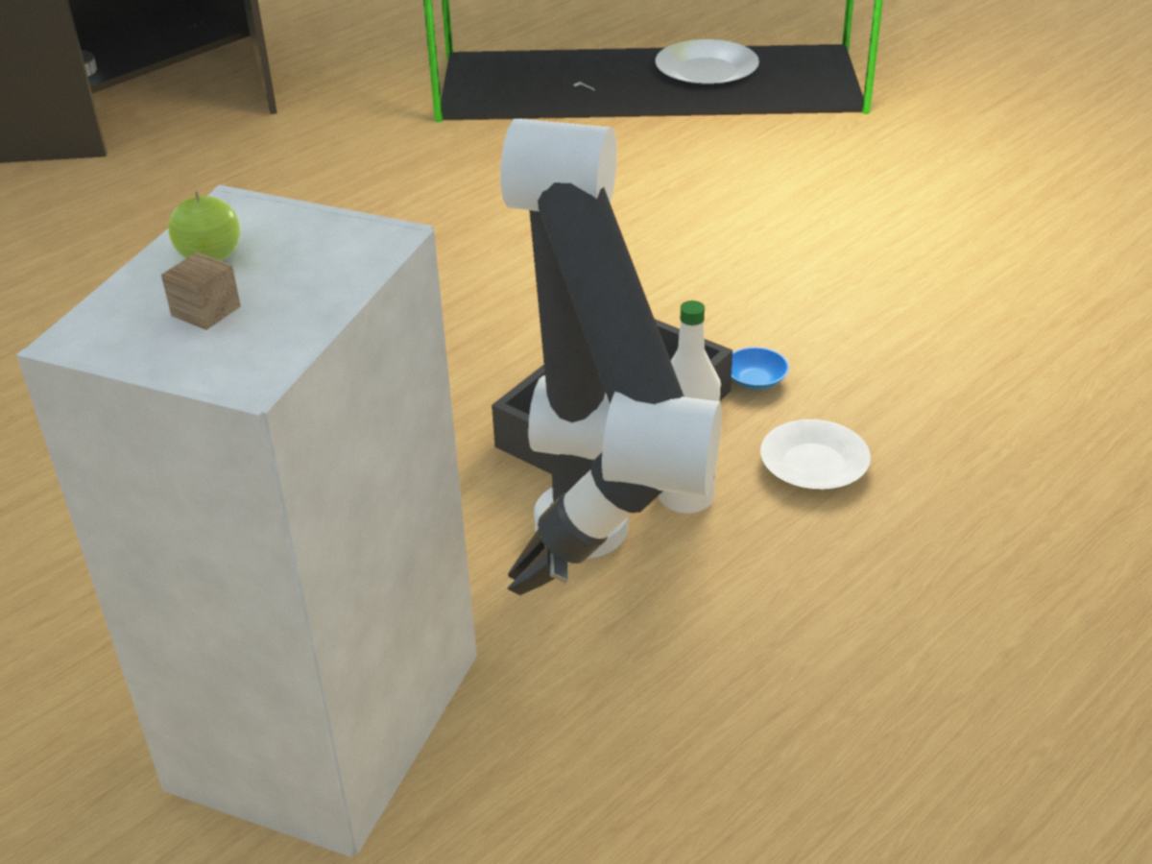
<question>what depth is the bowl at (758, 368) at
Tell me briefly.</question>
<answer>The depth of the bowl at (758, 368) is 211 centimetres.</answer>
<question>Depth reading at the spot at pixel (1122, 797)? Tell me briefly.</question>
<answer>The spot at pixel (1122, 797) has a depth from the camera of 150 centimetres.</answer>
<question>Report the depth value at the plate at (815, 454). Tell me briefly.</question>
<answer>In this image, the depth of the plate at (815, 454) is roughly 195 centimetres.</answer>
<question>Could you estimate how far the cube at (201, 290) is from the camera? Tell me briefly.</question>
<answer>The camera sees the cube at (201, 290) at a depth of 117 centimetres.</answer>
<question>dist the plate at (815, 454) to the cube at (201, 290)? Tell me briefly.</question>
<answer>The 3D distance between the plate at (815, 454) and the cube at (201, 290) comes to 102 centimetres.</answer>
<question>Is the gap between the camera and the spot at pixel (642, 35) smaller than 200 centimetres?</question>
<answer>No.</answer>
